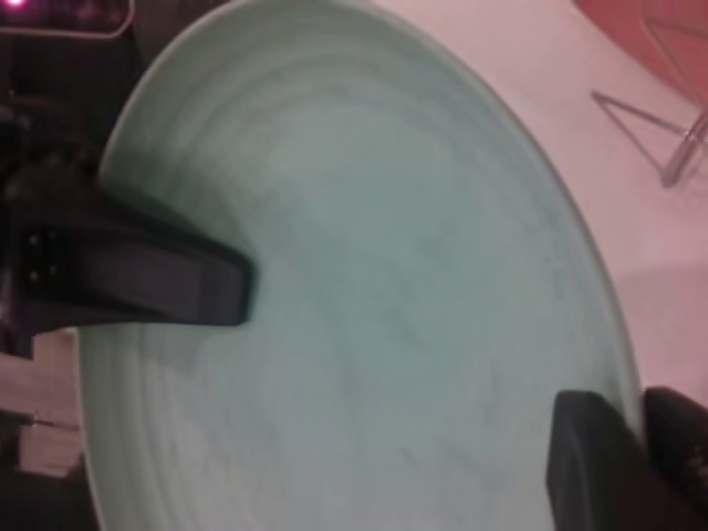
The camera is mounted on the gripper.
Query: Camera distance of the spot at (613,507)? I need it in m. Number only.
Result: 0.088
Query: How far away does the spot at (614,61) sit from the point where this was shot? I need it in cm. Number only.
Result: 40.7
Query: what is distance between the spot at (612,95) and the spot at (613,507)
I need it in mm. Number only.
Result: 361
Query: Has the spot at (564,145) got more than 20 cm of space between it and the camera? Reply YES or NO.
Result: YES.
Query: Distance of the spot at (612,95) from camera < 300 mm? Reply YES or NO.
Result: NO.
